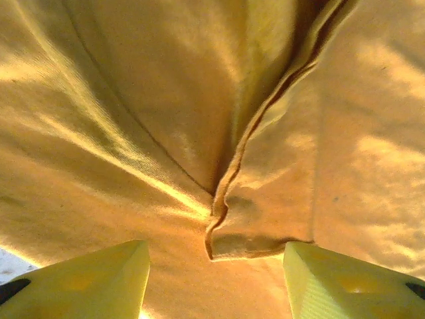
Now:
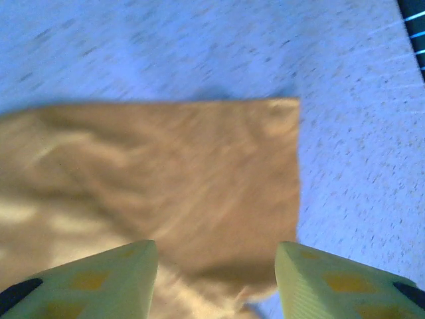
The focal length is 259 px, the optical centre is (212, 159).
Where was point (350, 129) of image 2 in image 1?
out of view
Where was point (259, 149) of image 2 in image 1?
out of view
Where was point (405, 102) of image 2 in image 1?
out of view
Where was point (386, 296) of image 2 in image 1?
on the gripper
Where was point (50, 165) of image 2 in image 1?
out of view
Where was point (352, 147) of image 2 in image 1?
out of view
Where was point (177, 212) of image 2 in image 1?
out of view
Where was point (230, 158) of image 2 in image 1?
out of view
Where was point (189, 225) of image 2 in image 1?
out of view
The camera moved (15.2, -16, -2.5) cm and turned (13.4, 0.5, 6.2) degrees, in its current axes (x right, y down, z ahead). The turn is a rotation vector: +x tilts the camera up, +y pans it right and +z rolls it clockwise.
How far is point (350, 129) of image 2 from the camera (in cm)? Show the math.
In image 1: out of view, so can't triangulate
Depth ≈ 24.0 cm
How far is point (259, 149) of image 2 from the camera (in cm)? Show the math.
In image 1: out of view, so can't triangulate
Depth ≈ 20.6 cm
